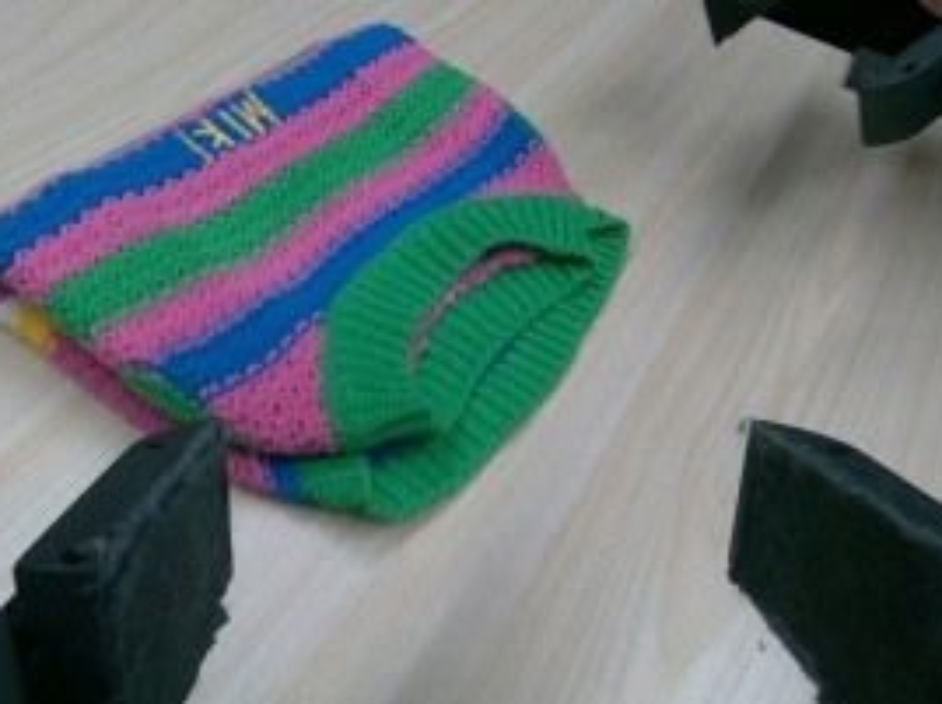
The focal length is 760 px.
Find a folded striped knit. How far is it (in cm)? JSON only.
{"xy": [288, 246], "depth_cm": 21.0}
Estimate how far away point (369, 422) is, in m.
0.177
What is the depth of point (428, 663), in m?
0.163
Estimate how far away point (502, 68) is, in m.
0.319
